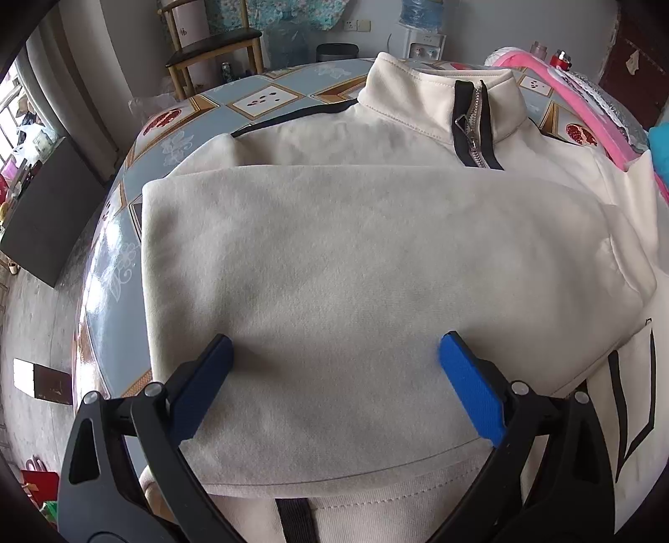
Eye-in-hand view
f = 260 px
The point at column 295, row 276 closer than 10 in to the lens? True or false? True.
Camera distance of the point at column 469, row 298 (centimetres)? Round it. 11
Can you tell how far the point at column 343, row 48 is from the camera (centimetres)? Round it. 104
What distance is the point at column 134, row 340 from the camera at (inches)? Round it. 4
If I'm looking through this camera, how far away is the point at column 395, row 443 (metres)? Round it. 0.09
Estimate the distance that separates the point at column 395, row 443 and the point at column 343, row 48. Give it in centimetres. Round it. 160
